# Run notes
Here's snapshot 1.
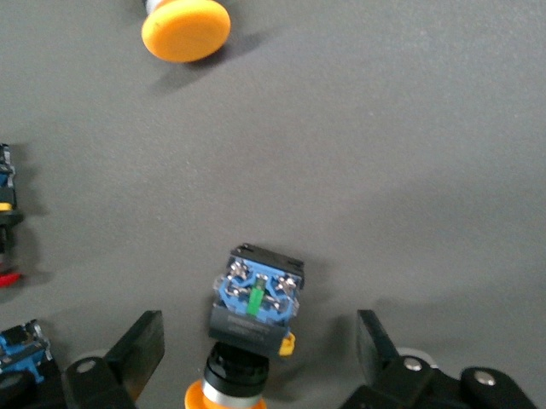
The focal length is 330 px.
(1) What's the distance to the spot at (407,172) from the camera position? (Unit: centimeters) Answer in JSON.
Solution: {"answer_cm": 15.4}
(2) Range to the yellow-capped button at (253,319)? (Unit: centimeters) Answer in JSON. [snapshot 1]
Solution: {"answer_cm": 13.4}
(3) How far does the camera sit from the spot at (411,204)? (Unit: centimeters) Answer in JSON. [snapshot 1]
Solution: {"answer_cm": 15.4}
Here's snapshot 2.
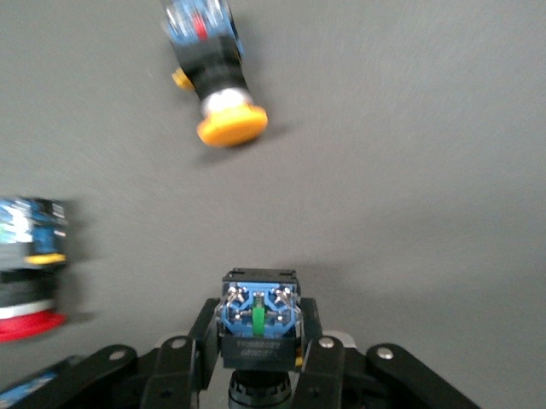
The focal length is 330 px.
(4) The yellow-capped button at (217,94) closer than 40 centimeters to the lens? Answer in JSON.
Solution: {"answer": true}
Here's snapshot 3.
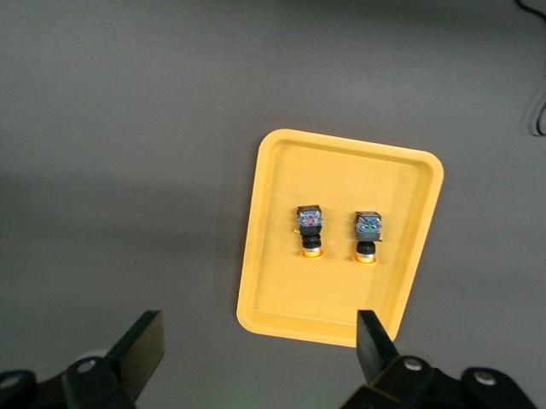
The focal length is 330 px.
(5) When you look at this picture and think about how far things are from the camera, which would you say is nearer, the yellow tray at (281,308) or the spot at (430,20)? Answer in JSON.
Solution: {"answer": "spot at (430,20)"}
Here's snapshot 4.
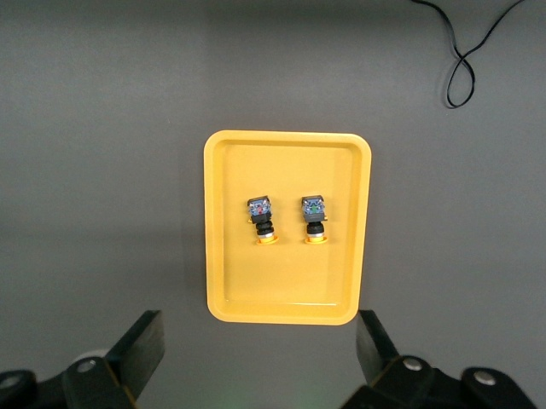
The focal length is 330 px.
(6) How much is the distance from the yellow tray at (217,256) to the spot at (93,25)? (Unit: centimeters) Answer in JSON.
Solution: {"answer_cm": 41.7}
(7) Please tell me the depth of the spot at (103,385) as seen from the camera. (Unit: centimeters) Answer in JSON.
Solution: {"answer_cm": 9.3}
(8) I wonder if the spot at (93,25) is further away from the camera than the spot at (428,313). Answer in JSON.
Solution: {"answer": false}
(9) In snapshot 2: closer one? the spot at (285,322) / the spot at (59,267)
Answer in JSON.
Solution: {"answer": "spot at (285,322)"}
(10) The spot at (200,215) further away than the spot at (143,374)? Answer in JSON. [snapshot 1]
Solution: {"answer": true}
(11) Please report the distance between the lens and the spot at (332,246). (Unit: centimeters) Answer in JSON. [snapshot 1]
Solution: {"answer_cm": 16.0}
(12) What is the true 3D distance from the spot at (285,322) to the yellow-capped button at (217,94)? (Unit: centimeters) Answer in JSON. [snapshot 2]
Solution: {"answer_cm": 11.8}
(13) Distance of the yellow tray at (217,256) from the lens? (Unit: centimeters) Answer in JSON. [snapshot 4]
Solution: {"answer_cm": 57.1}
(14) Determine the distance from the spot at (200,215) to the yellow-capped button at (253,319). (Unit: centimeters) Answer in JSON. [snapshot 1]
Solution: {"answer_cm": 6.1}
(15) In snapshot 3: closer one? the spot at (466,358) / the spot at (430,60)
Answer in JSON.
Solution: {"answer": "spot at (430,60)"}
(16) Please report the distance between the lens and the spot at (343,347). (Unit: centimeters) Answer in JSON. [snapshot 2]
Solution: {"answer_cm": 11.5}
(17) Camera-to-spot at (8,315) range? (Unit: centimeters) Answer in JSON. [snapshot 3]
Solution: {"answer_cm": 58.0}
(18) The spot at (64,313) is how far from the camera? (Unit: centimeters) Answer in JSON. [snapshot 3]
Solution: {"answer_cm": 57.6}
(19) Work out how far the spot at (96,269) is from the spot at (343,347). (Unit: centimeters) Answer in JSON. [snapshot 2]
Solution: {"answer_cm": 16.0}
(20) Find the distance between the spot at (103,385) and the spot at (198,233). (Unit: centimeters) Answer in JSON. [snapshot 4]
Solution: {"answer_cm": 49.5}
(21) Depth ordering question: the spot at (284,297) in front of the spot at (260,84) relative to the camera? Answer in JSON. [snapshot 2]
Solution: {"answer": true}
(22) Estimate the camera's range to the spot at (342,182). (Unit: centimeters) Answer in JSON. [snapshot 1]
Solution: {"answer_cm": 15.8}
